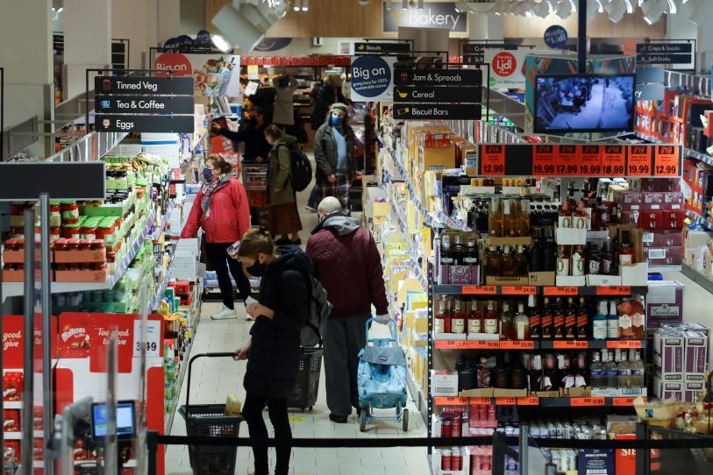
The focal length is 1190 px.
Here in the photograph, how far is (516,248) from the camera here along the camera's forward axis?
6873 millimetres

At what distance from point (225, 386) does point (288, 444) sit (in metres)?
4.36

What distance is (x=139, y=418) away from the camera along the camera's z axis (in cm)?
399

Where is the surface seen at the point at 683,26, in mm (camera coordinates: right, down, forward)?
(7311, -4713, 26673)

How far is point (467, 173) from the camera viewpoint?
31.1ft

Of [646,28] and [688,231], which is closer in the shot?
[688,231]

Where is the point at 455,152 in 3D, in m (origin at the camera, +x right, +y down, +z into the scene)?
(0.89, -0.77, 10.72)

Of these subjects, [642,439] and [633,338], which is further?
[633,338]

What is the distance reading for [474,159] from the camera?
375 inches

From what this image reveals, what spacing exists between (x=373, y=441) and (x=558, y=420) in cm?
250

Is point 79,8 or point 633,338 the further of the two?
point 79,8

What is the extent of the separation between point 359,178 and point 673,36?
38.6 ft

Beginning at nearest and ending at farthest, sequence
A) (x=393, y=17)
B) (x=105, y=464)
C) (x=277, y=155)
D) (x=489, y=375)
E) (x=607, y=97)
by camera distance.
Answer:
(x=105, y=464), (x=489, y=375), (x=607, y=97), (x=277, y=155), (x=393, y=17)

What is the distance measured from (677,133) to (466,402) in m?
9.34

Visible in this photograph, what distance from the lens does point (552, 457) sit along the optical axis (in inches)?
271

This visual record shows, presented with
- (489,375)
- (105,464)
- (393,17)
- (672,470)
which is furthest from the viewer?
(393,17)

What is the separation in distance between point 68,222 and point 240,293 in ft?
16.7

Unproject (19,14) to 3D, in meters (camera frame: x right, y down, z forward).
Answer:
(-3.03, -2.01, 10.69)

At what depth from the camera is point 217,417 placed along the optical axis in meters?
6.94

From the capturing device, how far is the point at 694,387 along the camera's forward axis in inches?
274

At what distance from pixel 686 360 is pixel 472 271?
137cm

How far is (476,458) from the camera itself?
6.92 meters

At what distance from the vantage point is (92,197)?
5.87m
